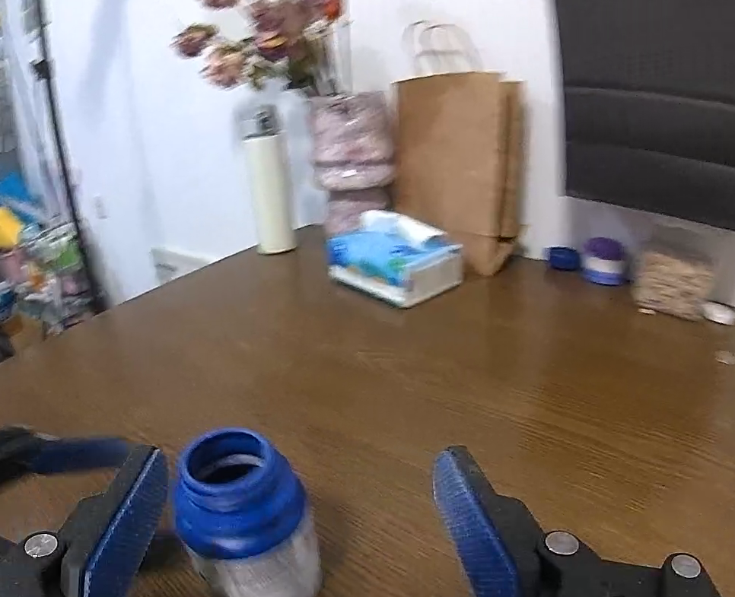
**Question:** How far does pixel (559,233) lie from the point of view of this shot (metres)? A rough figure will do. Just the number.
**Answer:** 0.63

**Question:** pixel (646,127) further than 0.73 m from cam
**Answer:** No

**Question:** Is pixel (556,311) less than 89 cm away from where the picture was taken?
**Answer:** Yes

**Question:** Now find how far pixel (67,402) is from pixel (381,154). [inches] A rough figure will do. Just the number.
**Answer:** 21

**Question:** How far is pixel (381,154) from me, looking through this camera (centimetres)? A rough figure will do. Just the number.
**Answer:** 69

